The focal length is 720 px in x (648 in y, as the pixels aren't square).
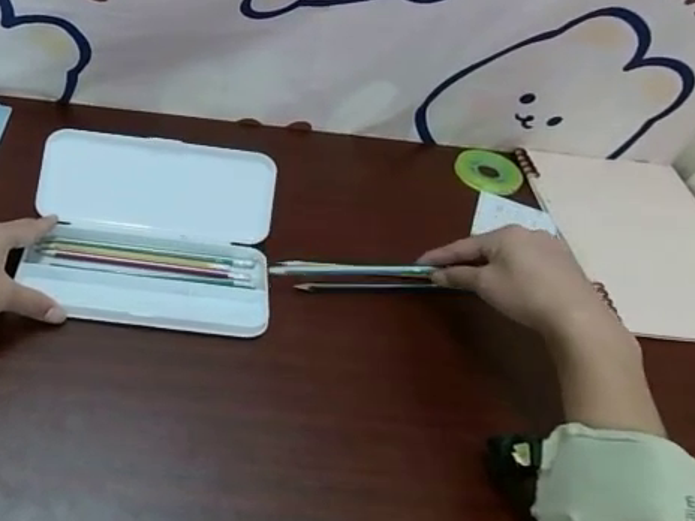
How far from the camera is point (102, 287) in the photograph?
545 millimetres

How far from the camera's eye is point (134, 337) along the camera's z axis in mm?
547

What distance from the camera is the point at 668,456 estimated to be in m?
0.483

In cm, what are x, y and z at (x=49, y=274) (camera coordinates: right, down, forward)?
(-23.1, 1.6, 53.7)

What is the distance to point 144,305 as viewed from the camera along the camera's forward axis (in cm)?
54.9

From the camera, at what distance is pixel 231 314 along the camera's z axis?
0.570 m

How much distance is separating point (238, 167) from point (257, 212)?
0.154ft

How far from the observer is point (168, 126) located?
740 millimetres

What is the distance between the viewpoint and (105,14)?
0.573 meters

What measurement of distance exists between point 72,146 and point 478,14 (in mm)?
410

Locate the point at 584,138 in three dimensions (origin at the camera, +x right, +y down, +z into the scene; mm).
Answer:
(251, -151, 841)

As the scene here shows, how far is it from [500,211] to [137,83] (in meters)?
0.395

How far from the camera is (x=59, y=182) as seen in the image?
568 mm

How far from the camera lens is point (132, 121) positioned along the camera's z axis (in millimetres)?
725

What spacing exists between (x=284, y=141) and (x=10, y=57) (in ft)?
1.018

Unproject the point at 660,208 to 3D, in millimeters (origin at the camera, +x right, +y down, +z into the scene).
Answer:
(340, -71, 901)
